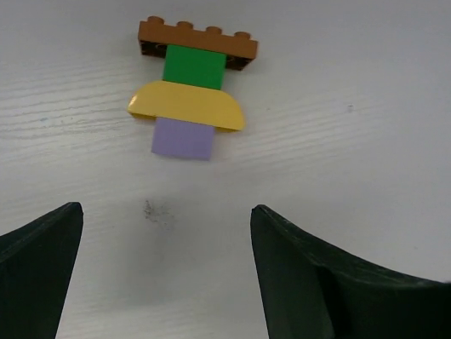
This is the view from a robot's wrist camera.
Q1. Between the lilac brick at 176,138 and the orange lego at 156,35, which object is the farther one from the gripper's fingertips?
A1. the orange lego

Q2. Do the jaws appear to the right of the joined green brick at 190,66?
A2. no

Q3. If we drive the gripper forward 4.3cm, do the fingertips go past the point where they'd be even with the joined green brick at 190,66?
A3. no

